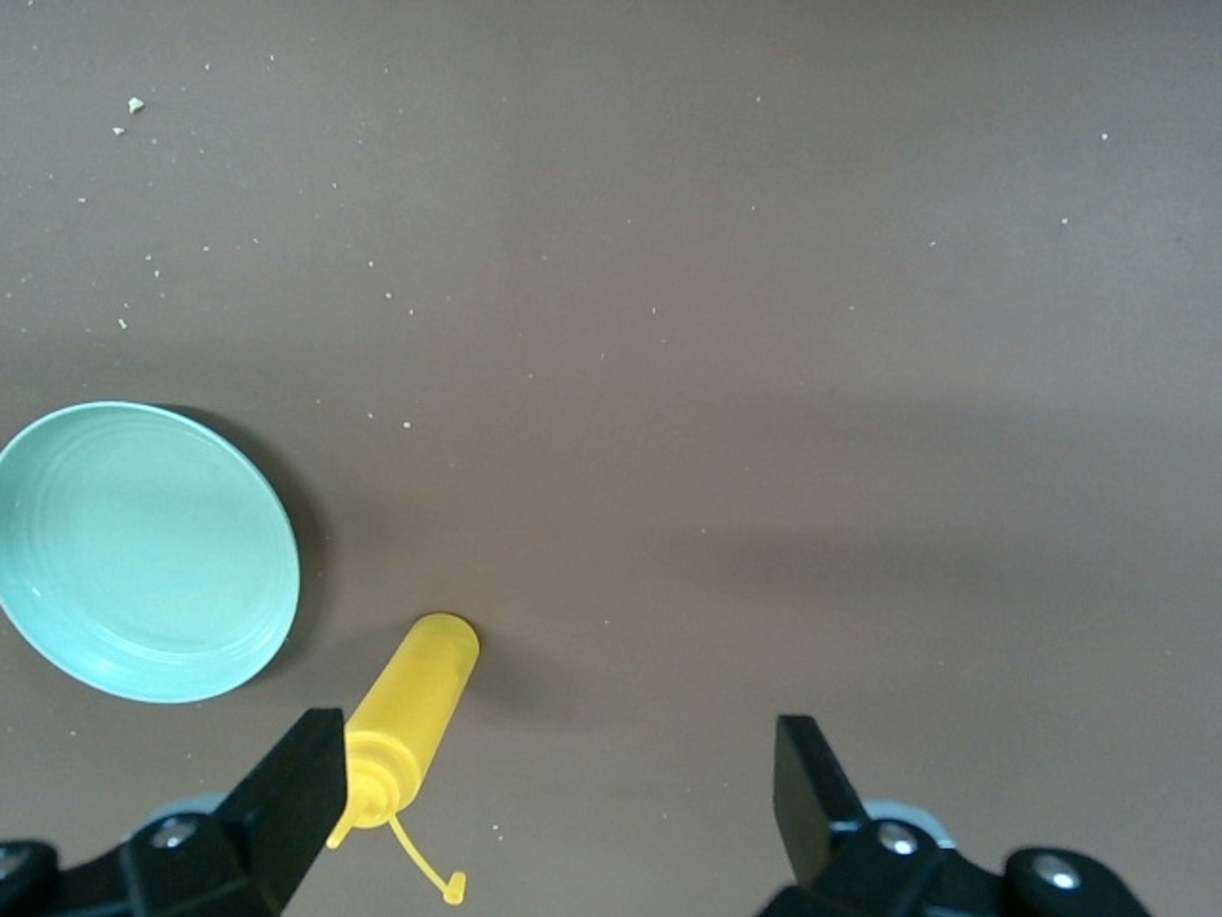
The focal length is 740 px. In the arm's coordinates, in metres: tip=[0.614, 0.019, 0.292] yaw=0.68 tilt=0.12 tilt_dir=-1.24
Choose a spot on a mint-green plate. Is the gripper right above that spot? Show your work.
Mint-green plate: at (149, 574)
Spot straight below the gripper: (612, 453)
Error right in the image ≈ -0.303 m
Error up in the image ≈ -0.080 m
Image right, in the arm's axes = (cos(yaw), sin(yaw)) = (cos(0.68), sin(0.68)) = (0.778, 0.629)
Image up, in the arm's axes = (-sin(yaw), cos(yaw)) = (-0.629, 0.778)
Move = error right × image right + error up × image up = -0.303 × (0.778, 0.629) + (-0.080) × (-0.629, 0.778) = (-0.185, -0.253) m
Goal = tip + move = (0.614, 0.019) + (-0.185, -0.253) = (0.429, -0.234) m
Length of the move = √((-0.185)² + (-0.253)²) = 0.313 m
Lined up (within 0.02 m)? 0.313 ≥ 0.02, so no
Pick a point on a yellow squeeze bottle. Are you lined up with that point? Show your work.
Yellow squeeze bottle: at (396, 726)
Spot straight below the gripper: (612, 453)
Error right in the image ≈ -0.105 m
Error up in the image ≈ -0.114 m
Image right, in the arm's axes = (cos(yaw), sin(yaw)) = (cos(0.68), sin(0.68)) = (0.778, 0.629)
Image up, in the arm's axes = (-sin(yaw), cos(yaw)) = (-0.629, 0.778)
Move = error right × image right + error up × image up = -0.105 × (0.778, 0.629) + (-0.114) × (-0.629, 0.778) = (-0.010, -0.155) m
Goal = tip + move = (0.614, 0.019) + (-0.010, -0.155) = (0.604, -0.136) m
Length of the move = √((-0.010)² + (-0.155)²) = 0.155 m
Lined up (within 0.02 m)? 0.155 ≥ 0.02, so no
